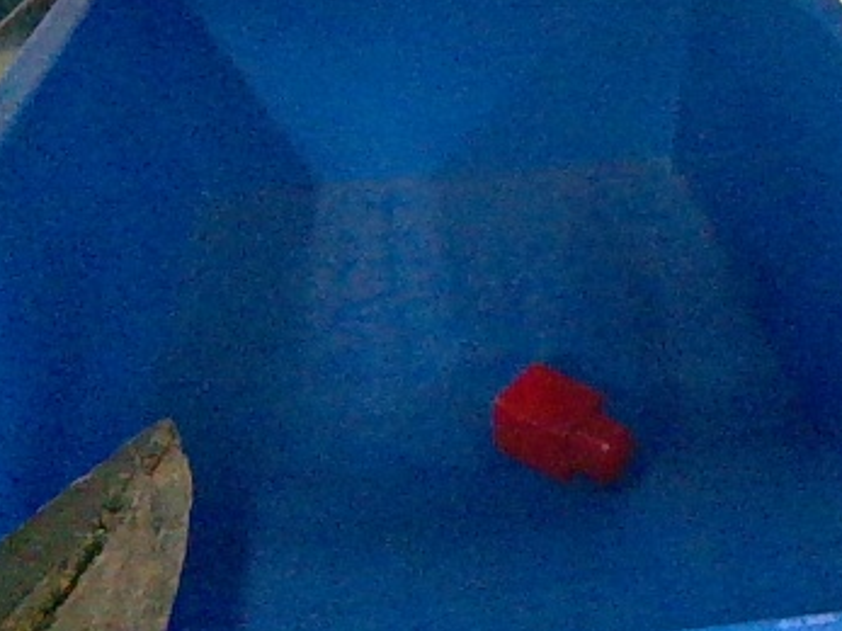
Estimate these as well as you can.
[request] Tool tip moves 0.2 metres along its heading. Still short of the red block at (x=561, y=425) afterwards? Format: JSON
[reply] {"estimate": true}
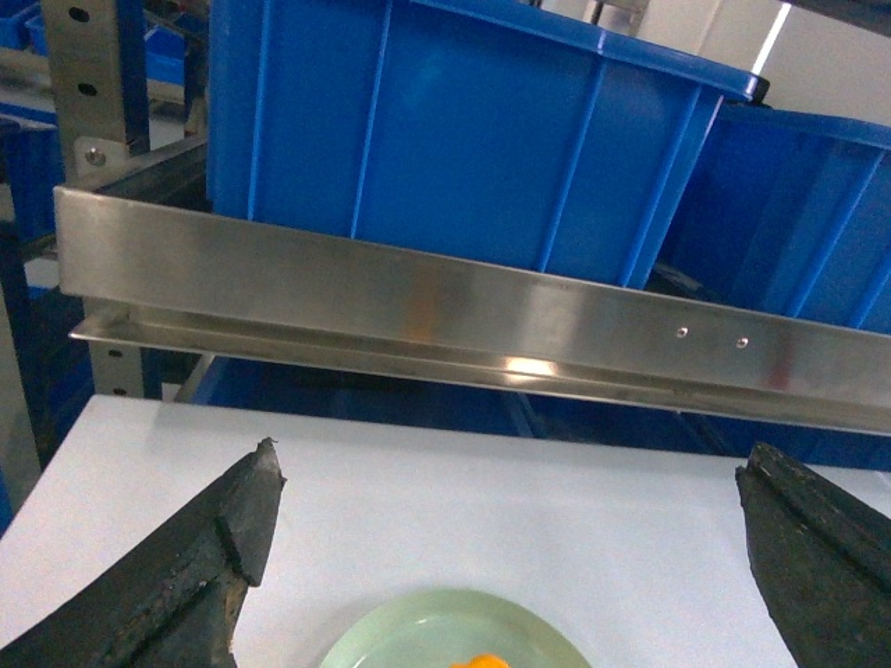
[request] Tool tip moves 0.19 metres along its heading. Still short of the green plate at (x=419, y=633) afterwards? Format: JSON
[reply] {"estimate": false}
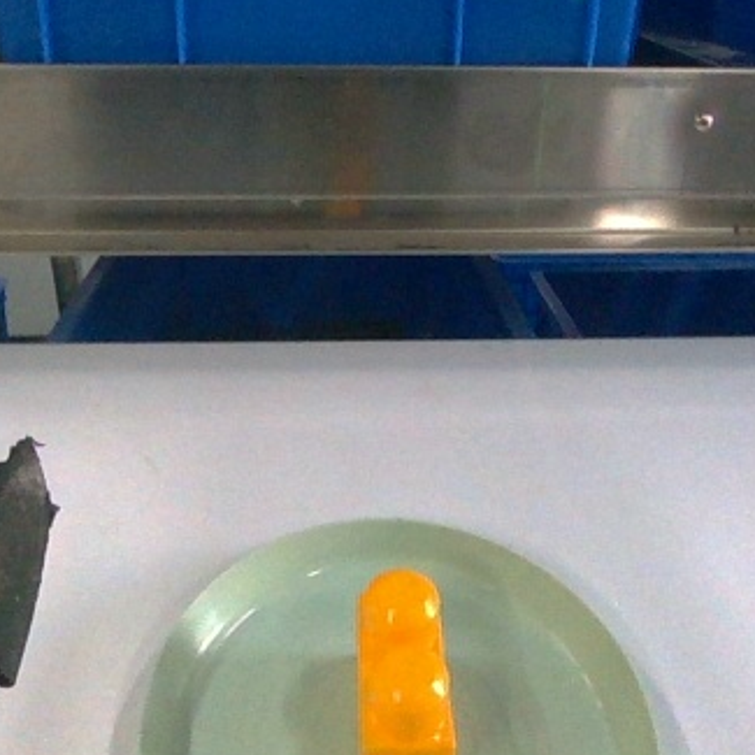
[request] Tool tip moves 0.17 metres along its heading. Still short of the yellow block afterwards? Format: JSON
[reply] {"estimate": false}
